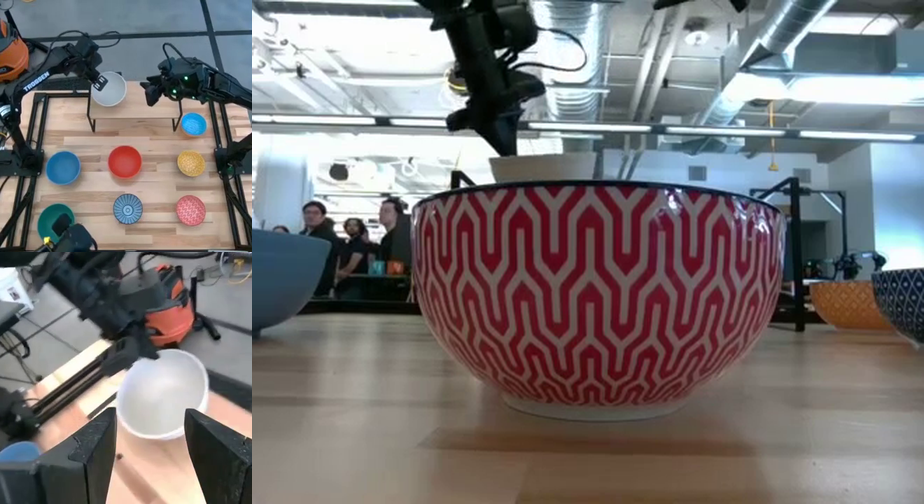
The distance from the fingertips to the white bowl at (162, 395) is 13 in.
